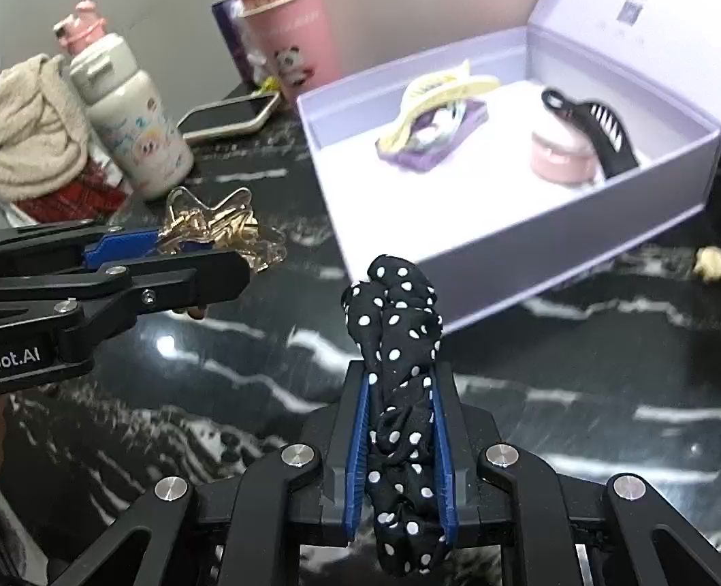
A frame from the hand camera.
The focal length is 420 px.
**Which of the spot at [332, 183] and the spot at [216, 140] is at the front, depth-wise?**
The spot at [332, 183]

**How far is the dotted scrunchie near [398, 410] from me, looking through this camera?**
About 0.105 m

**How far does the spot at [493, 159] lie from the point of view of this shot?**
About 0.281 m

